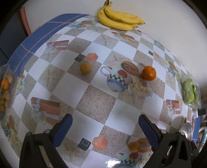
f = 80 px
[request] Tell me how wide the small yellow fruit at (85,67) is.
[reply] approximately 2.6 cm
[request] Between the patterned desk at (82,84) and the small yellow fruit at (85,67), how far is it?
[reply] approximately 3.6 cm
